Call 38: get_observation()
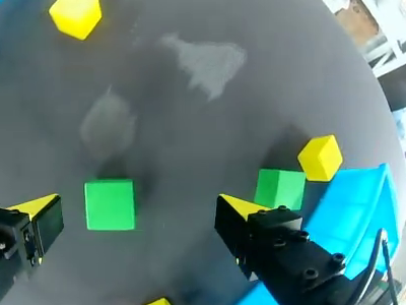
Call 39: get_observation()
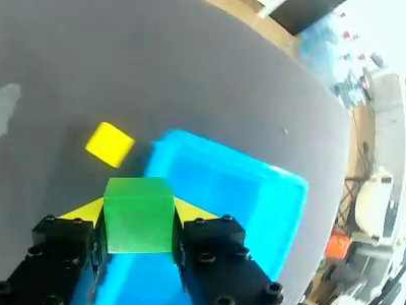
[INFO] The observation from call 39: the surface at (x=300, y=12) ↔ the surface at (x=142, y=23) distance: 1470 millimeters
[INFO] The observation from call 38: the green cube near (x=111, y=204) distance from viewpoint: 113 millimeters
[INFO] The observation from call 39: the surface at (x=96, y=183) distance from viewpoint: 190 millimeters
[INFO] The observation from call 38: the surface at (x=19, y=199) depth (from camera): 120 millimeters
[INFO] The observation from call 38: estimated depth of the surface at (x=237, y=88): 170 millimeters
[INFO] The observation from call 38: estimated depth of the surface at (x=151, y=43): 153 millimeters
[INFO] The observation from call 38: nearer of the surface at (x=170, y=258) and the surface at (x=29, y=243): the surface at (x=29, y=243)
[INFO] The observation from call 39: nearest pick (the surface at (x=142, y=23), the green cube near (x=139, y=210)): the green cube near (x=139, y=210)
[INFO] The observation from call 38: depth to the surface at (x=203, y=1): 167 millimeters
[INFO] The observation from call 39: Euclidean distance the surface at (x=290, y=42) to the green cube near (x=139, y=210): 1673 millimeters
